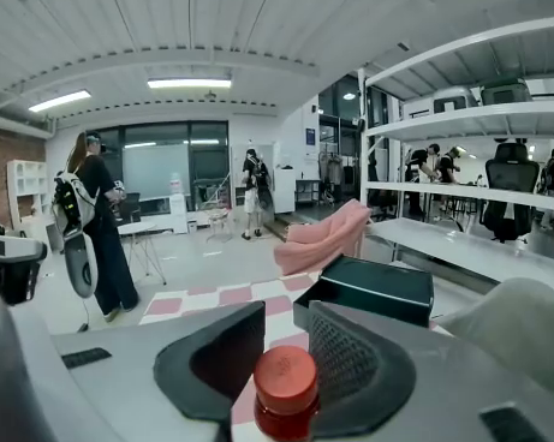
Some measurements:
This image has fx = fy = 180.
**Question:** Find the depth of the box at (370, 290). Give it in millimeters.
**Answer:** 335

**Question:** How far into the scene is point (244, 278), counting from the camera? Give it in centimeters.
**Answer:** 208.9

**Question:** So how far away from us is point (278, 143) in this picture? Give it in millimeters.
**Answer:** 4134

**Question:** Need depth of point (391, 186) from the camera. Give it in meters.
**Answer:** 1.174

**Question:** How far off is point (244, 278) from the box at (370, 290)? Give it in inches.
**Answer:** 75.6

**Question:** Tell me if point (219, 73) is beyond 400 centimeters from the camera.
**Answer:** no

